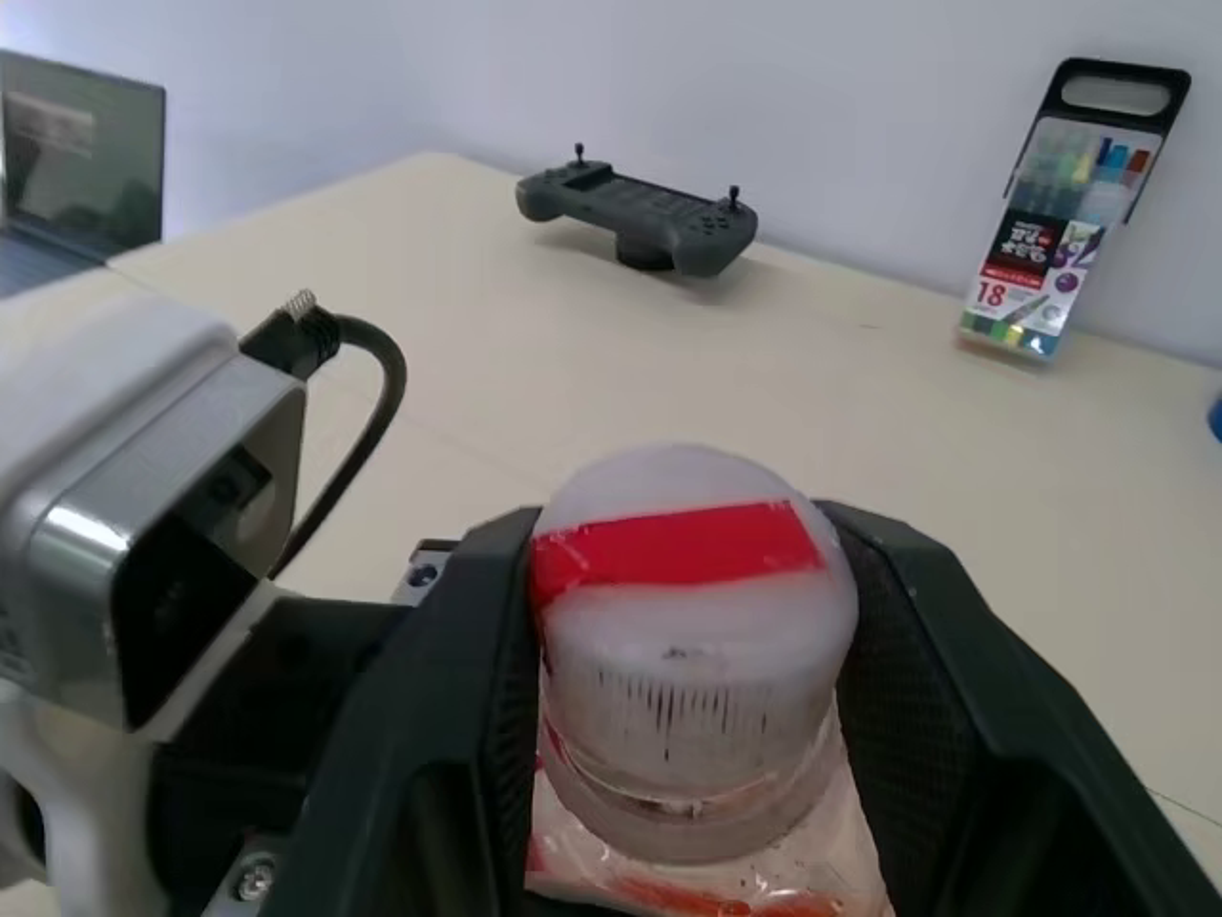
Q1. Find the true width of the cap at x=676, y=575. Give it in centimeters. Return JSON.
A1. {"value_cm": 3.0}

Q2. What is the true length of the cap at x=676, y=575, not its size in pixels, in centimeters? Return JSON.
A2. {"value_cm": 4.9}

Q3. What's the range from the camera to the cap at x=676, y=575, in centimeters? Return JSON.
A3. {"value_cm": 7.7}

